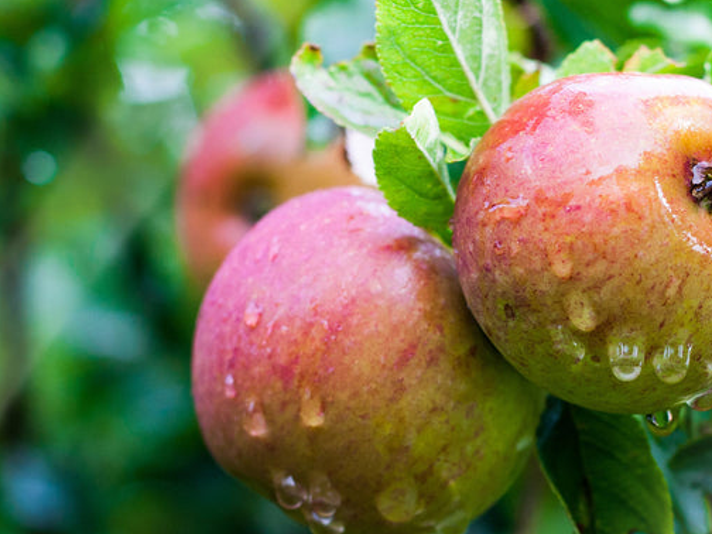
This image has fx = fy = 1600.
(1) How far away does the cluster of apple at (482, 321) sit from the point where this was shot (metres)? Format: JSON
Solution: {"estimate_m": 0.314}
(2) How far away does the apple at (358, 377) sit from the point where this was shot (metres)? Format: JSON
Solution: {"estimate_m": 0.321}
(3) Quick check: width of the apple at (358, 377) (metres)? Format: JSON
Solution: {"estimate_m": 0.076}
